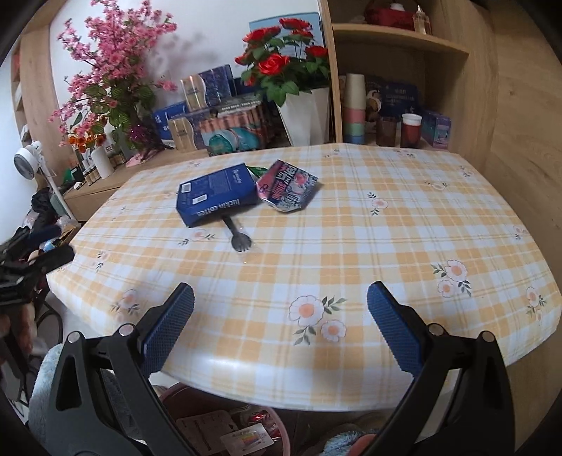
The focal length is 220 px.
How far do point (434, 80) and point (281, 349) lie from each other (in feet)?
3.095

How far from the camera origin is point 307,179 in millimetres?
399

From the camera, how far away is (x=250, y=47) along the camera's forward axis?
0.436 m

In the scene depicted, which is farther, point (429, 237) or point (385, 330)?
point (429, 237)

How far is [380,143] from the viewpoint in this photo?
1.988ft

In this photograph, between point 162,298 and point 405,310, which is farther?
point 162,298

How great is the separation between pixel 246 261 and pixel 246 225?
7.9cm

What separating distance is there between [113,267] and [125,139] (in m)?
0.953

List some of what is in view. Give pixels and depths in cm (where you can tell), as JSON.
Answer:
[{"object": "white wall", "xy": [217, 27]}, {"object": "white vase", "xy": [306, 115], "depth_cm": 55.4}, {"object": "table", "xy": [386, 216], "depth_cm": 32.3}, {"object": "pink blossom arrangement", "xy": [105, 70]}]

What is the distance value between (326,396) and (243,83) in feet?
3.080

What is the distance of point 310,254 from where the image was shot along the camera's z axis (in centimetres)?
28.9

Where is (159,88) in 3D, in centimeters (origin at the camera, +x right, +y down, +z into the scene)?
(-59.2, -66.5, 77.2)

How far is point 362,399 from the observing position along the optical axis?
0.479 feet

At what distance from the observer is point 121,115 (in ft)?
2.590

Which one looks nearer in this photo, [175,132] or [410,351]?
[410,351]

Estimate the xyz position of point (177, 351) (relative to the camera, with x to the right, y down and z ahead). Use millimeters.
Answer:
(-121, 149, 200)

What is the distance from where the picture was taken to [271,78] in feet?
1.562

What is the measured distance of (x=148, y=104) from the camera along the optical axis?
0.880 meters
